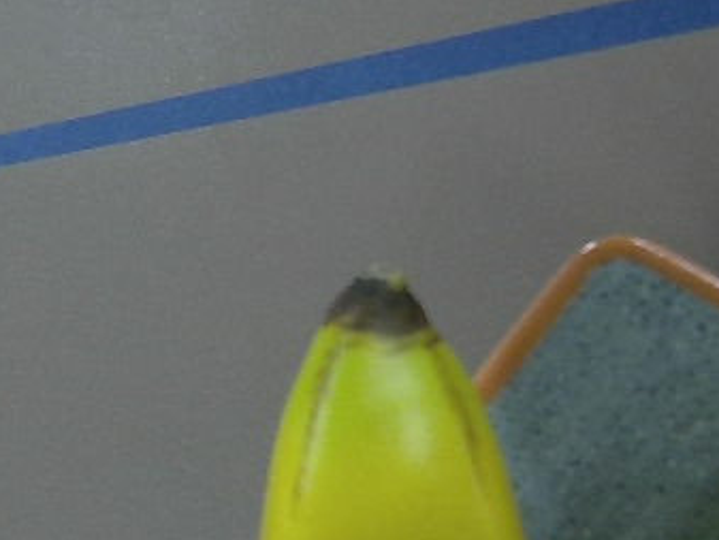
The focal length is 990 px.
Depth to pixel (x=289, y=133), please. The range from the camera to pixel (x=289, y=133) is 257 millimetres.
Which sits further from the lens, pixel (x=438, y=421) or pixel (x=442, y=88)? Comparing how far pixel (x=442, y=88) and pixel (x=438, y=421) are from the camera, the farther is pixel (x=442, y=88).
the camera and pixel (x=210, y=368) more than 400 millimetres apart? (Y/N) N
Guess how far pixel (x=265, y=210) is from the lens. Looking through the camera, pixel (x=265, y=210) is about 259 millimetres away.
How far from the camera would you say pixel (x=261, y=457) is? The camera is separated from pixel (x=261, y=457) by 256 millimetres.
depth from camera for pixel (x=338, y=353) The z-distance from the camera to pixel (x=338, y=353) is 124 millimetres.
Give an estimate of the distance between pixel (x=338, y=353) and pixel (x=265, y=210). Taking depth into account, pixel (x=338, y=353) and pixel (x=265, y=210) are 139 millimetres apart.
